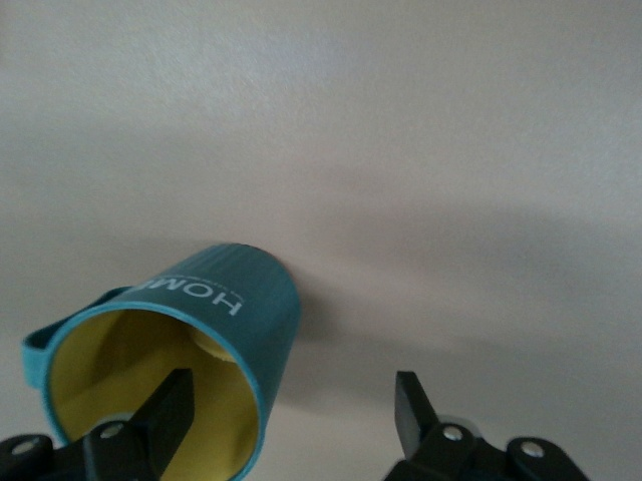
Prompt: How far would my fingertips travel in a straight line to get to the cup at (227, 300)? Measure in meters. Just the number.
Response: 0.048

